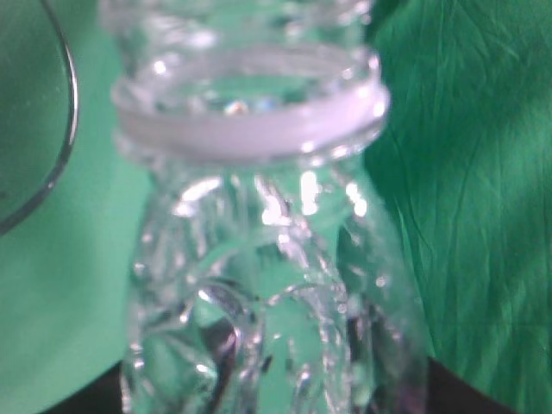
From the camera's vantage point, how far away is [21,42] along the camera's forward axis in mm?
176

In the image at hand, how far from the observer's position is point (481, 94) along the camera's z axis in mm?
434

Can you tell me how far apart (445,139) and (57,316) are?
1.261 ft

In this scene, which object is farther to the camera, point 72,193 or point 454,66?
point 454,66

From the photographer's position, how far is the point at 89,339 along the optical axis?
0.189 meters

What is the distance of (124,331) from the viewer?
0.674 ft

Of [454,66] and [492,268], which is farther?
[454,66]

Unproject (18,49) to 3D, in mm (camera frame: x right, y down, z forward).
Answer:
(-106, -58, 175)

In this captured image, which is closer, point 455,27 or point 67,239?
point 67,239

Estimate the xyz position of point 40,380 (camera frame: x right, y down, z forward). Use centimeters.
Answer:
(-9.4, 7.5, 17.0)

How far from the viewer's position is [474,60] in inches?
17.66

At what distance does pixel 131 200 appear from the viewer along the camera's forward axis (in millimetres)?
215

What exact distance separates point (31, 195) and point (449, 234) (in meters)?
0.355

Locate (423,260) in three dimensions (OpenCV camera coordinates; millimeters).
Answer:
(141, 66, 411)

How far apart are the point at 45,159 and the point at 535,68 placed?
436 mm

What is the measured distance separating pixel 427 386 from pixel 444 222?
1.205ft

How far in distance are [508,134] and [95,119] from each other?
37.2cm

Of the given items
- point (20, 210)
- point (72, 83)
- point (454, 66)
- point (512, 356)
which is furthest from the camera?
point (454, 66)

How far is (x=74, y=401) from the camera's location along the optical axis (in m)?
0.066

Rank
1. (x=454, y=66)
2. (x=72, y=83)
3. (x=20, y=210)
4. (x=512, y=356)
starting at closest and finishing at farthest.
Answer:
(x=20, y=210) < (x=72, y=83) < (x=512, y=356) < (x=454, y=66)

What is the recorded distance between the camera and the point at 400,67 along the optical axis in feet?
1.600

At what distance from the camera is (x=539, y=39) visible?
42.4cm

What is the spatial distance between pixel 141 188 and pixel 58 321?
73 millimetres
